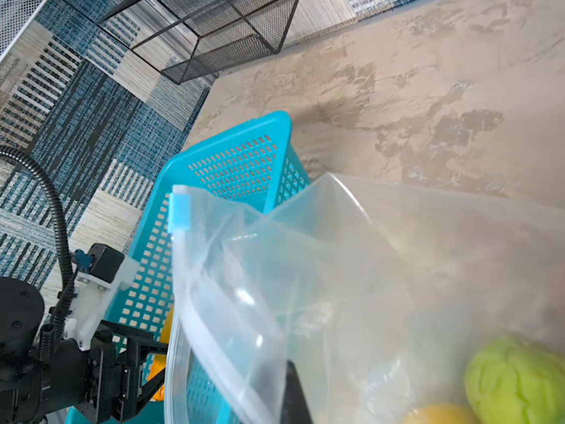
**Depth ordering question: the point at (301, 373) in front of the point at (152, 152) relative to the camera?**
yep

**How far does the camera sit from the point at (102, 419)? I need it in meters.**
approximately 0.309m

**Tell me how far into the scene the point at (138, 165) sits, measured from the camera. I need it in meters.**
approximately 0.778m

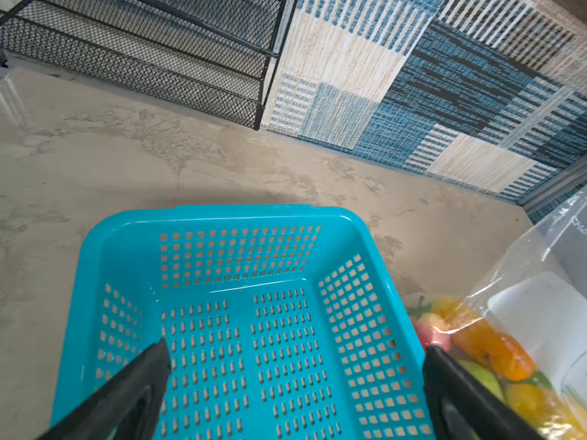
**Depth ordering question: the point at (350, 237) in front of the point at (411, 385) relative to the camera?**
nope

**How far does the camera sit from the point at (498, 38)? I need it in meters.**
approximately 0.423m

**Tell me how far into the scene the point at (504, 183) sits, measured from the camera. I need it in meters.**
approximately 0.691m

